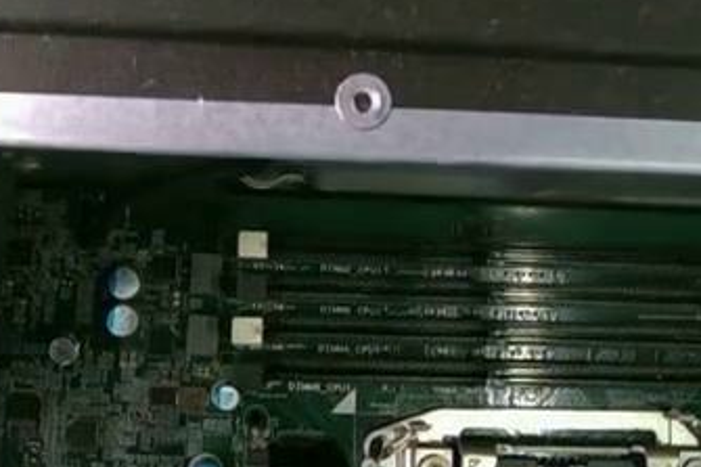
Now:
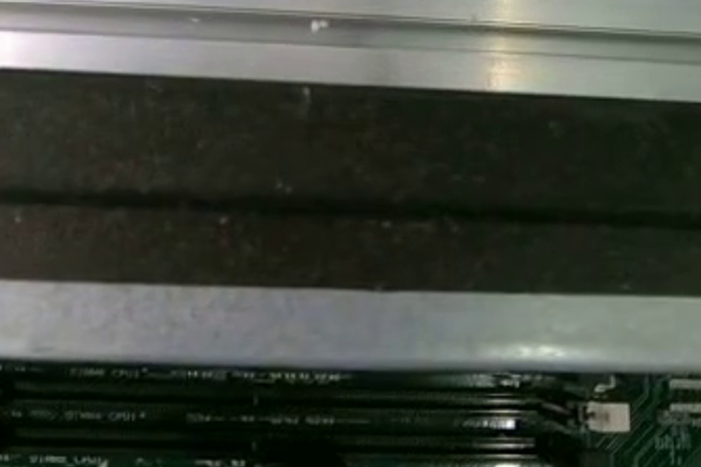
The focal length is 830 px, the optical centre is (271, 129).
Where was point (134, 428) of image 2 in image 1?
[380, 359]
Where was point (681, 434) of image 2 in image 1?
out of view
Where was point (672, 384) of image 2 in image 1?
out of view
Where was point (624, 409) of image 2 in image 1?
out of view
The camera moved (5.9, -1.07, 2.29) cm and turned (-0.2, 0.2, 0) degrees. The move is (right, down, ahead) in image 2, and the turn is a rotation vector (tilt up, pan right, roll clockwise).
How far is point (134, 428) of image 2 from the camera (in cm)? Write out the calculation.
Same point in image 1: (380, 359)
Lens distortion: small
Corrected for the turn = (380, 359) rotated by (0.2, -0.2, 0) degrees = (377, 356)
Shift in x = 377 - 134 = 243 px
Pixels from centre = 377 - 271 = 106 px
Depth = (focal length · move right - pixels from centre · move ahead) / shift = (830 · 5.9 - 106 · 2.29) / 243 = (4897 - 242.74) / 243 = 4654.26 / 243 = 19.2 cm
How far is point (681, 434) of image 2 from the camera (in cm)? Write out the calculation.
Same point in image 1: out of view, so can't triangulate
Depth by eye ≈ 20.3 cm
